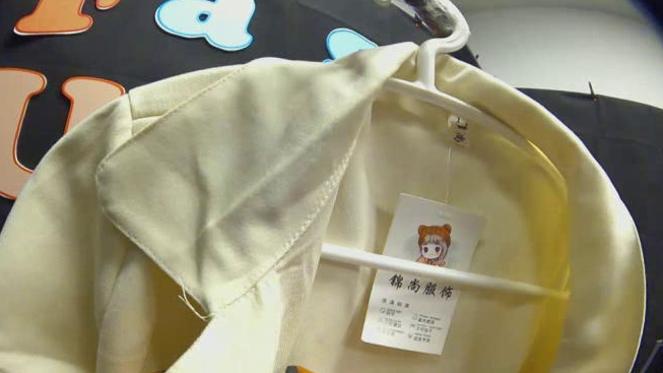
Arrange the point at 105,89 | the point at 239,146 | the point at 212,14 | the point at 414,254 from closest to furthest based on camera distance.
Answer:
the point at 239,146, the point at 414,254, the point at 105,89, the point at 212,14

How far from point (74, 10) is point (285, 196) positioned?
29.51 inches

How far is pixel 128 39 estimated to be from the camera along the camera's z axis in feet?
1.721

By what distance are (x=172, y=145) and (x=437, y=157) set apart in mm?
137

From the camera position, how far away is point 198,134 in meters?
0.117

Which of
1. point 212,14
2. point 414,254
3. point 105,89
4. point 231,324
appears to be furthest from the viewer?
point 212,14

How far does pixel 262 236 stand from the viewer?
112mm

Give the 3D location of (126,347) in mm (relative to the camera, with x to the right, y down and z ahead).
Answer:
(-81, 76, 99)

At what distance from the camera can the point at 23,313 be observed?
0.307 feet

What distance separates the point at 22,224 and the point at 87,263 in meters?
0.046

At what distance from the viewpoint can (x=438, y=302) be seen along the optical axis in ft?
0.531

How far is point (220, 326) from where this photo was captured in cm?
9.3

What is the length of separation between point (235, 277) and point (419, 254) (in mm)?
101

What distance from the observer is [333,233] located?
152 millimetres

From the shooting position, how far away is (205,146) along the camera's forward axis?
11.7cm

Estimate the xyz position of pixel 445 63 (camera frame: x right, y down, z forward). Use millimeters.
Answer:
(72, -82, 173)

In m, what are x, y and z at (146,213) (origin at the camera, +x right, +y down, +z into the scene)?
(-0.067, 0.011, 0.104)

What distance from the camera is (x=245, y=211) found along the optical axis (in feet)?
0.366

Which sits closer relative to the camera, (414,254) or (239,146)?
(239,146)

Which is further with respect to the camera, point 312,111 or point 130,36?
point 130,36

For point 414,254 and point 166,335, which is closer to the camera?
point 166,335

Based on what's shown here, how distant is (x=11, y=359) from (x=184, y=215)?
138 millimetres

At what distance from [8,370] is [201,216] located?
15.0 cm
